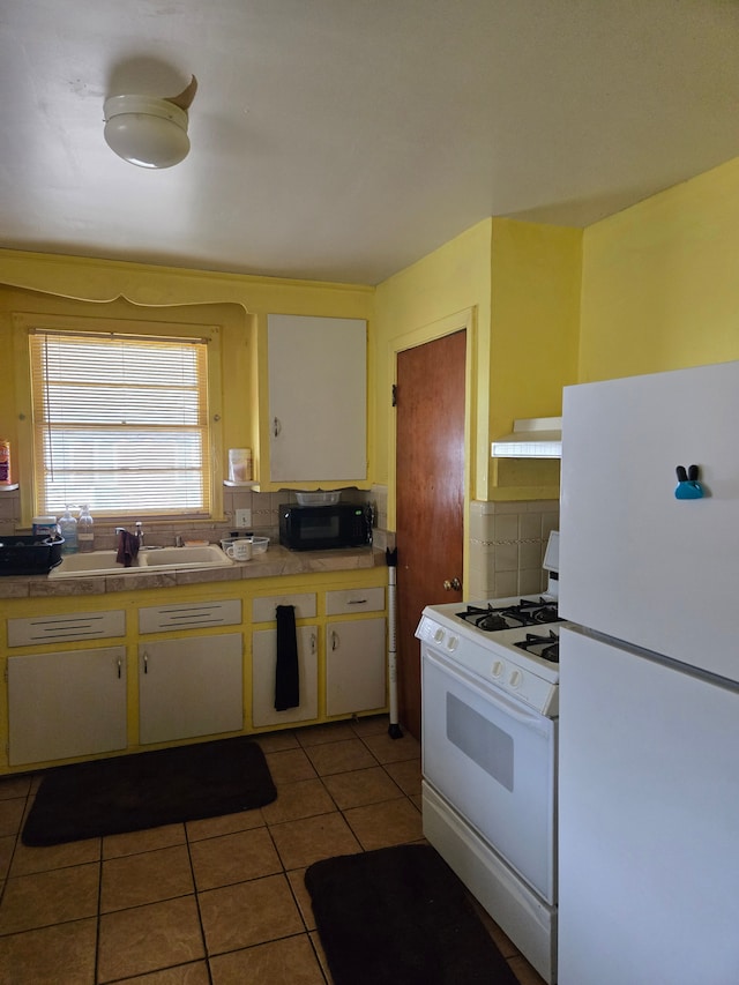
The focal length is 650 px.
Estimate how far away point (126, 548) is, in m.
3.260
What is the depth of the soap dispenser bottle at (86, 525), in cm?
340.2
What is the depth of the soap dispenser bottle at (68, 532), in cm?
336.1
